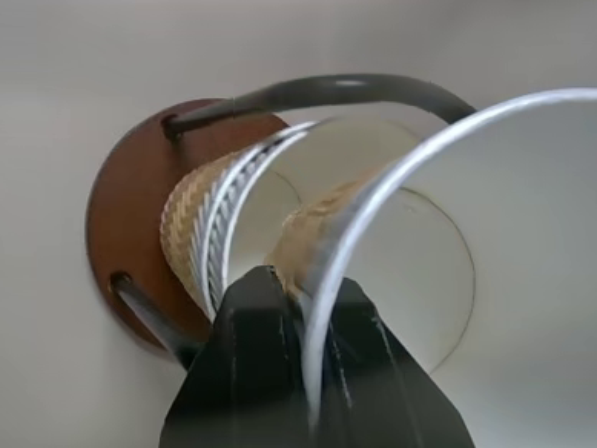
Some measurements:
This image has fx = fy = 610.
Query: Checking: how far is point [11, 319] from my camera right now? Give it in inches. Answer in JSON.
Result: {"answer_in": 8.4}
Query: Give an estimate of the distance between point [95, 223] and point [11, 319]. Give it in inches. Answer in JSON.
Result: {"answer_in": 1.9}
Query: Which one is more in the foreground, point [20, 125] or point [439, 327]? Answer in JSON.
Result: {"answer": "point [439, 327]"}
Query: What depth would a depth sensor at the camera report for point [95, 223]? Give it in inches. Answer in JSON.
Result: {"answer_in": 8.7}
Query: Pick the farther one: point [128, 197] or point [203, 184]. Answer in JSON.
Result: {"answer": "point [128, 197]"}
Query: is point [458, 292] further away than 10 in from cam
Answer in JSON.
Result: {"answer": false}
